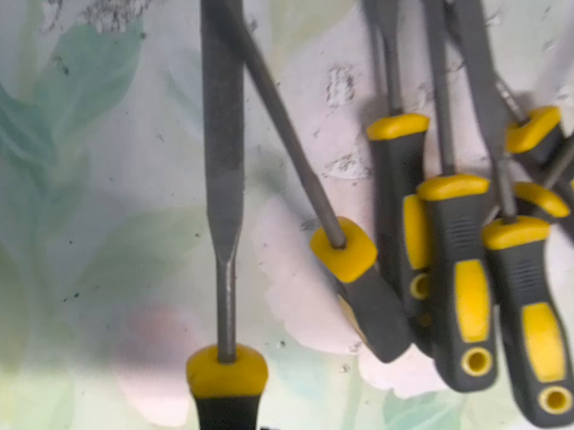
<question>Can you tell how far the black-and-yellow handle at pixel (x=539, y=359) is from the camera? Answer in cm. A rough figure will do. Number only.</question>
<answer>12</answer>
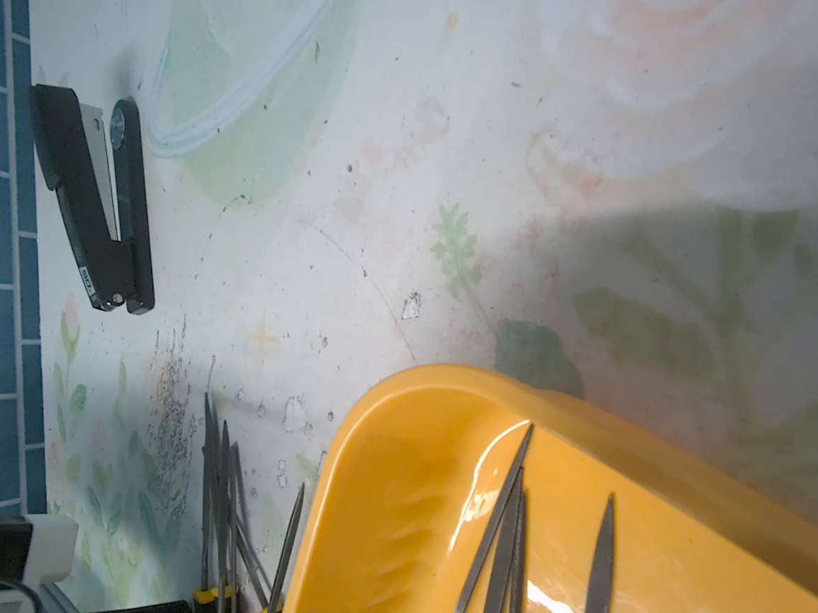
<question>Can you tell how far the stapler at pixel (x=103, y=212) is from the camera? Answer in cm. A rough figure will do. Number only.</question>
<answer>35</answer>
